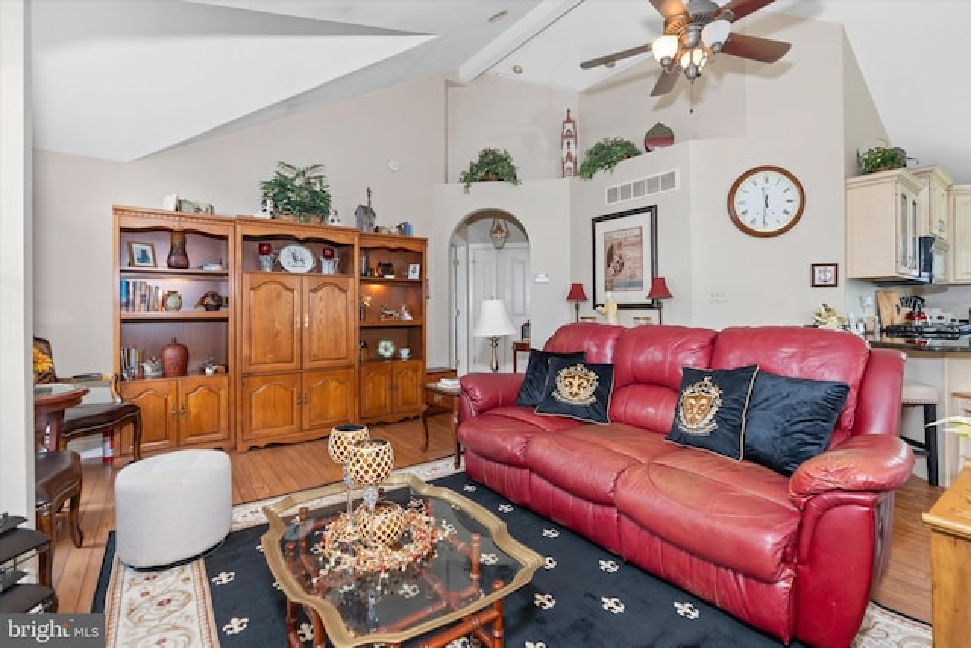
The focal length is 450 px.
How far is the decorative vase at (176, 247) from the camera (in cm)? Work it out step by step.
Edges: (178, 231), (177, 269)
True span ≈ 31.1 cm
Span in pixels = √((178 − 177)² + (269 − 231)²) = 38 px
Distance = focal length × true span / span in pixels = 450 × 31.1 / 38 = 368.3 cm
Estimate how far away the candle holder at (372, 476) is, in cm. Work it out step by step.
Edges: (372, 437), (380, 546)
True span ≈ 38.4 cm
Span in pixels = √((380 − 372)² + (546 − 437)²) = 109 px
Distance = focal length × true span / span in pixels = 450 × 38.4 / 109 = 158.5 cm
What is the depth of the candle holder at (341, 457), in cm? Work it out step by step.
Edges: (367, 427), (346, 511)
True span ≈ 32.3 cm
Span in pixels = √((367 − 346)² + (511 − 427)²) = 87 px
Distance = focal length × true span / span in pixels = 450 × 32.3 / 87 = 167.1 cm
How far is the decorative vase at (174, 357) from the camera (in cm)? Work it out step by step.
Edges: (174, 338), (174, 377)
True span ≈ 31.7 cm
Span in pixels = 377 − 338 = 39 px
Distance = focal length × true span / span in pixels = 450 × 31.7 / 39 = 365.8 cm
